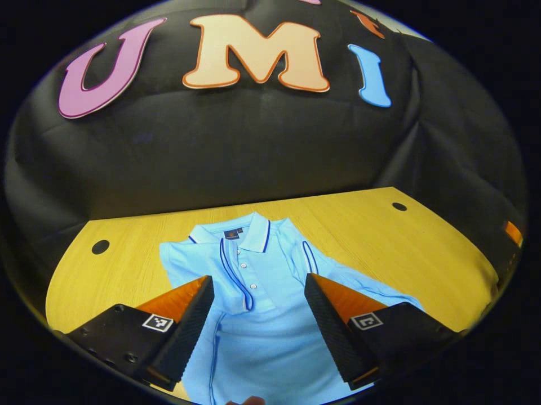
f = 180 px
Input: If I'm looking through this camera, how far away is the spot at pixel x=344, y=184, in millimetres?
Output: 520 mm
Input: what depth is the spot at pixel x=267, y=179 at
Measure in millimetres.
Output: 433 mm
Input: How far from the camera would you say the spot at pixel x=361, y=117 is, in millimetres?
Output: 398 mm
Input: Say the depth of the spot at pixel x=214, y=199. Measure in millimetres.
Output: 422 mm
